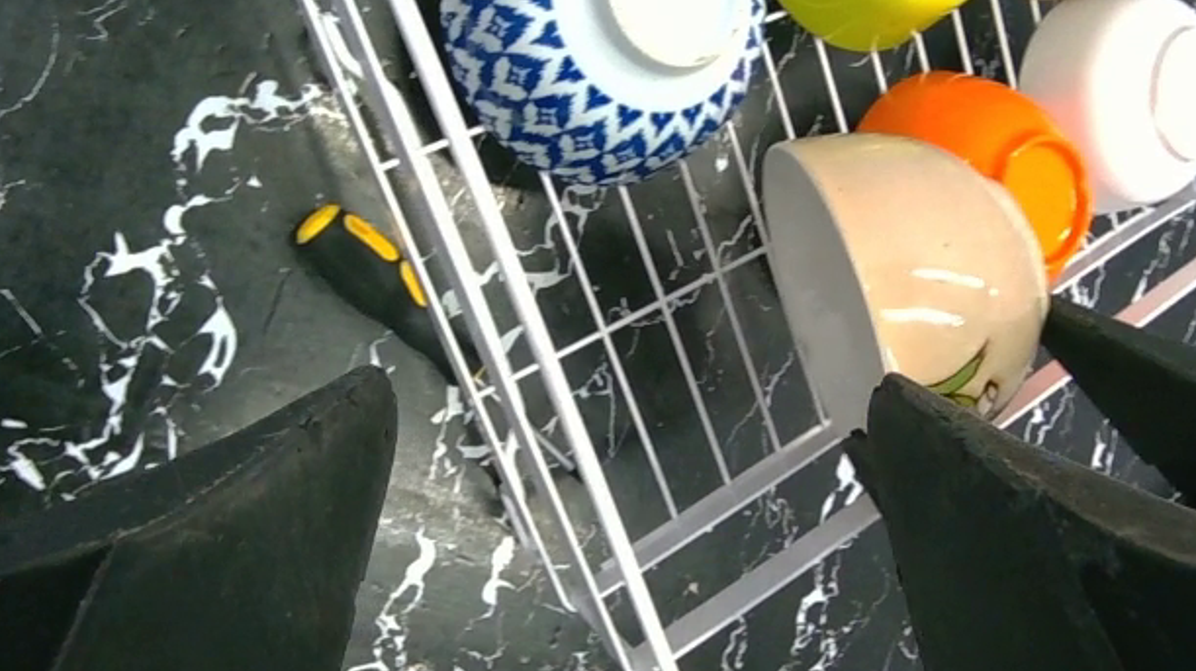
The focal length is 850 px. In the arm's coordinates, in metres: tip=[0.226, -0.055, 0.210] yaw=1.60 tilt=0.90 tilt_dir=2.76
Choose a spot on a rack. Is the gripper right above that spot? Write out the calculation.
Rack: at (598, 482)
Where the gripper would land: (479, 332)
Offset right in the image ≈ 0.020 m
Offset up in the image ≈ -0.035 m
Image right, in the arm's axes = (cos(yaw), sin(yaw)) = (cos(1.60), sin(1.60)) = (-0.029, 1.000)
Image up, in the arm's axes = (-sin(yaw), cos(yaw)) = (-1.000, -0.029)
Move = offset right * image right + offset up * image up = 0.020 * (-0.029, 1.000) + (-0.035) * (-1.000, -0.029) = (0.034, 0.021) m
Goal = tip + move = (0.226, -0.055) + (0.034, 0.021) = (0.260, -0.034) m
Length of the move = sqrt(0.034^2 + 0.021^2) = 0.040 m
Lined up (within 0.02 m)? 0.040 >= 0.02, so no
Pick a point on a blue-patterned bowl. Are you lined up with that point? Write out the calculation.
Blue-patterned bowl: at (603, 6)
Where the gripper would land: (479, 332)
Offset right in the image ≈ 0.040 m
Offset up in the image ≈ 0.093 m
Image right, in the arm's axes = (cos(yaw), sin(yaw)) = (cos(1.60), sin(1.60)) = (-0.029, 1.000)
Image up, in the arm's axes = (-sin(yaw), cos(yaw)) = (-1.000, -0.029)
Move = offset right * image right + offset up * image up = 0.040 * (-0.029, 1.000) + 0.093 * (-1.000, -0.029) = (-0.094, 0.037) m
Goal = tip + move = (0.226, -0.055) + (-0.094, 0.037) = (0.132, -0.018) m
Length of the move = sqrt((-0.094)^2 + 0.037^2) = 0.101 m
Lined up (within 0.02 m)? 0.101 >= 0.02, so no
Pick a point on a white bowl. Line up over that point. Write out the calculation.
White bowl: at (1126, 65)
Where the gripper would land: (479, 332)
Offset right in the image ≈ 0.296 m
Offset up in the image ≈ 0.100 m
Image right, in the arm's axes = (cos(yaw), sin(yaw)) = (cos(1.60), sin(1.60)) = (-0.029, 1.000)
Image up, in the arm's axes = (-sin(yaw), cos(yaw)) = (-1.000, -0.029)
Move = offset right * image right + offset up * image up = 0.296 * (-0.029, 1.000) + 0.100 * (-1.000, -0.029) = (-0.109, 0.293) m
Goal = tip + move = (0.226, -0.055) + (-0.109, 0.293) = (0.117, 0.238) m
Length of the move = sqrt((-0.109)^2 + 0.293^2) = 0.313 m
Lined up before the move (within 0.02 m)? 0.313 >= 0.02, so no
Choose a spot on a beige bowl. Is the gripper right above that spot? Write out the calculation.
Beige bowl: at (909, 261)
Where the gripper would land: (479, 332)
Offset right in the image ≈ 0.105 m
Offset up in the image ≈ 0.020 m
Image right, in the arm's axes = (cos(yaw), sin(yaw)) = (cos(1.60), sin(1.60)) = (-0.029, 1.000)
Image up, in the arm's axes = (-sin(yaw), cos(yaw)) = (-1.000, -0.029)
Move = offset right * image right + offset up * image up = 0.105 * (-0.029, 1.000) + 0.020 * (-1.000, -0.029) = (-0.023, 0.104) m
Goal = tip + move = (0.226, -0.055) + (-0.023, 0.104) = (0.203, 0.049) m
Length of the move = sqrt((-0.023)^2 + 0.104^2) = 0.107 m
Lined up (within 0.02 m)? 0.107 >= 0.02, so no
